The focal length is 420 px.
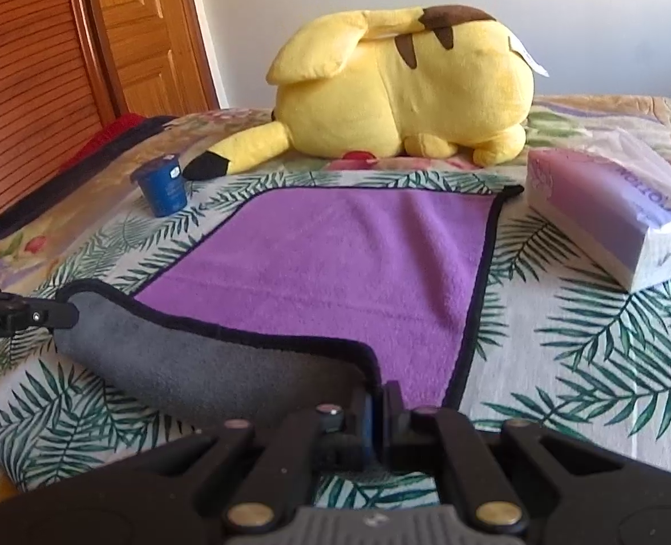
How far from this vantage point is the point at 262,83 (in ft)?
5.782

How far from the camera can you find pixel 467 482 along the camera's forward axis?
0.061 meters

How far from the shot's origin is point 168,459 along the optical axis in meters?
0.072

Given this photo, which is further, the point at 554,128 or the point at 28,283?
the point at 554,128

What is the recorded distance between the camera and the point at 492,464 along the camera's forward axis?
2.61 inches

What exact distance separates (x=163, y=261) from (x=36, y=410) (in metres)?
0.200

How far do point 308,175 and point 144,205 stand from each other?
0.779 feet

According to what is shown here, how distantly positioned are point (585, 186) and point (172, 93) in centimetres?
175.3

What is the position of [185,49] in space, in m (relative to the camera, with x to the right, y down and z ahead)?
(-0.685, -0.986, 1.611)

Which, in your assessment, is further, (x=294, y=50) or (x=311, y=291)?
(x=294, y=50)

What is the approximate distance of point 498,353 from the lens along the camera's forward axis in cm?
23.0

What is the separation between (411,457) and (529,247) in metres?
0.268

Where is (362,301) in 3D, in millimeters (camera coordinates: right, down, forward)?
(18, 20, 287)

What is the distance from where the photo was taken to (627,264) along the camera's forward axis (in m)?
0.239

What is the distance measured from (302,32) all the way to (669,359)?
585mm

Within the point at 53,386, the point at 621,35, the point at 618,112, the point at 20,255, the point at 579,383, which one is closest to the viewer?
the point at 579,383

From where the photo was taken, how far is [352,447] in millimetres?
89

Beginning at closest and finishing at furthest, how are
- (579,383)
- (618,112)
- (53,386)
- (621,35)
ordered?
(579,383) → (53,386) → (618,112) → (621,35)

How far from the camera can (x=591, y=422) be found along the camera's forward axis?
177 mm

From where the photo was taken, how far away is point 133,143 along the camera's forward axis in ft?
2.714

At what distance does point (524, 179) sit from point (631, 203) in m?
0.182

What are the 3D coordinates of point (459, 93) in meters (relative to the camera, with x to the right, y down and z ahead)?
(0.152, -0.228, 0.486)

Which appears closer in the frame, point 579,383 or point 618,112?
point 579,383
